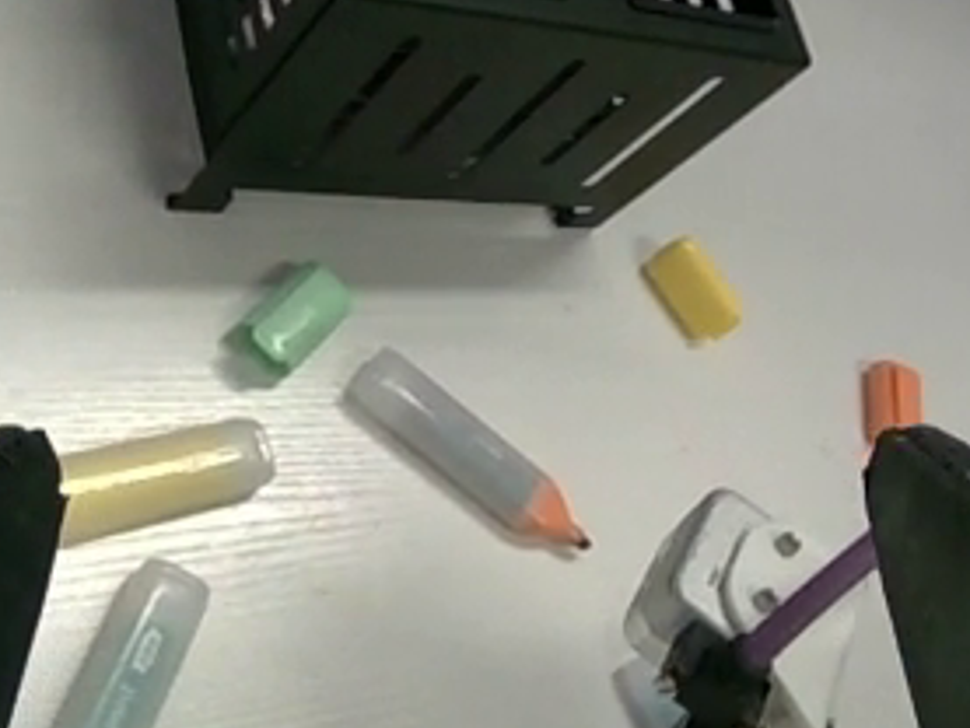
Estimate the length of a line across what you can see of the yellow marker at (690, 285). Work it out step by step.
True size ≈ 4.2 cm
Edges: (665, 250), (724, 333)
Size in pixels = sqrt((724 - 665)^2 + (333 - 250)^2) = 102 px
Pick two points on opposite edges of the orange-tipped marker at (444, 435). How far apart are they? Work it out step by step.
True size ≈ 10.0 cm
Edges: (364, 369), (580, 548)
Size in pixels = sqrt((580 - 364)^2 + (548 - 369)^2) = 281 px
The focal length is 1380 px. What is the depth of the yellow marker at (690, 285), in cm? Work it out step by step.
Depth = focal length * true size / size in pixels = 1380 * 4.2 / 102 = 56.8 cm
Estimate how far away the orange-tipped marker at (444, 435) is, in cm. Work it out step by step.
Depth = focal length * true size / size in pixels = 1380 * 10.0 / 281 = 49.1 cm
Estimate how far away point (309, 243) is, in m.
0.482
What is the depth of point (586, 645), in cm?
47.8
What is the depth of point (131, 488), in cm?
39.6
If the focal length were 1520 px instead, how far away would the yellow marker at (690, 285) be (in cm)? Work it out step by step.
Depth = focal length * true size / size in pixels = 1520 * 4.2 / 102 = 62.6 cm
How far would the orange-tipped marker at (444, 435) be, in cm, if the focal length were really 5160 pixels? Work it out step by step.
Depth = focal length * true size / size in pixels = 5160 * 10.0 / 281 = 183.6 cm
